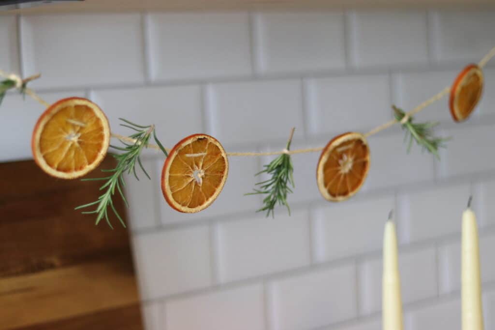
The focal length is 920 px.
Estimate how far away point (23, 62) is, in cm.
94.9
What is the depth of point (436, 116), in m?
1.224
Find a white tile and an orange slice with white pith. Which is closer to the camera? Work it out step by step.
White tile: at (83, 49), depth ≈ 97.1 cm
Orange slice with white pith: at (70, 138), depth ≈ 81.7 cm
Depths: 81.7 < 97.1
Answer: orange slice with white pith
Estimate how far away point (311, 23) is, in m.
1.111
